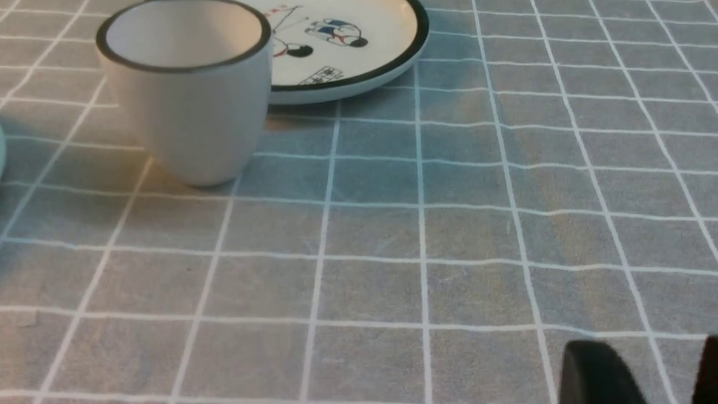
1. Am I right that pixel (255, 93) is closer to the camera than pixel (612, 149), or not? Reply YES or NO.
YES
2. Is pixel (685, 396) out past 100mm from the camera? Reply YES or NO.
YES
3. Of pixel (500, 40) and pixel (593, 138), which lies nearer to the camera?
pixel (593, 138)
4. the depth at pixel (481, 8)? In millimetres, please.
494mm
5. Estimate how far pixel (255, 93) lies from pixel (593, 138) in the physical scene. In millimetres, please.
189mm
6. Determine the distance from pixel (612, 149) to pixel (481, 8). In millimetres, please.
180mm
